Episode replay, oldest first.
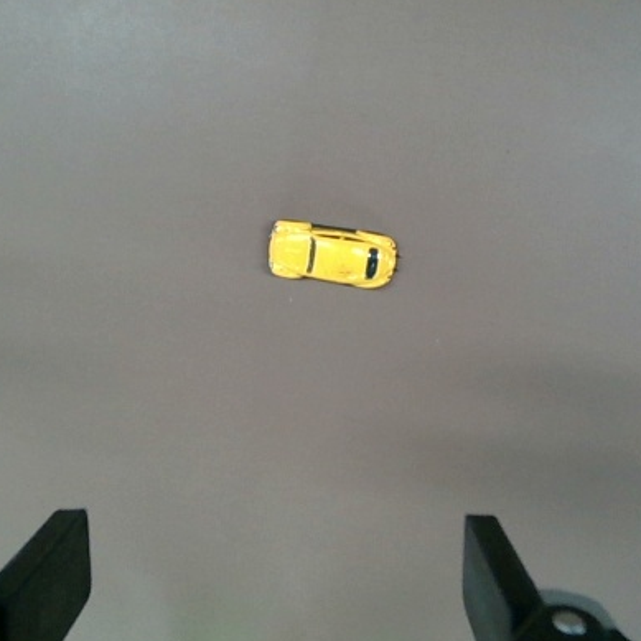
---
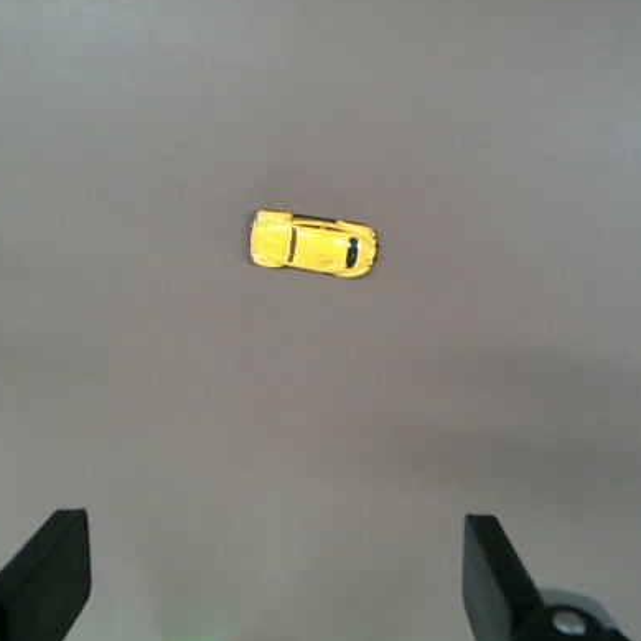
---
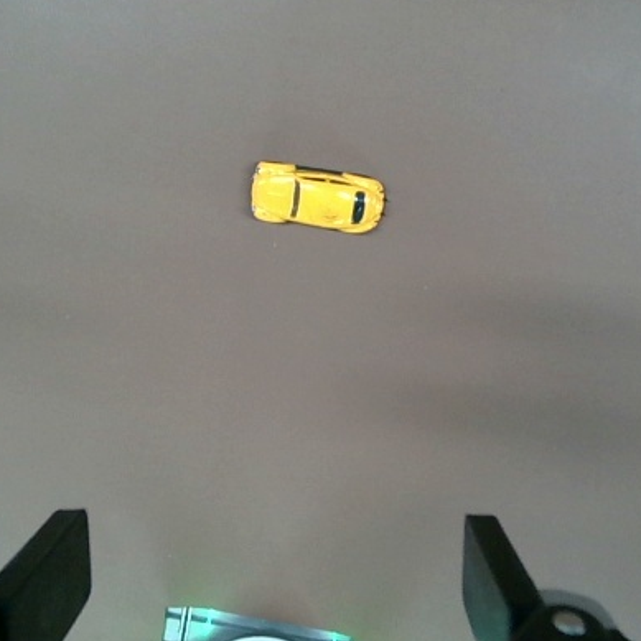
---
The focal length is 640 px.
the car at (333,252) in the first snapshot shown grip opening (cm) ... 4.5
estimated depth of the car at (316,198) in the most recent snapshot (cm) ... 49.3
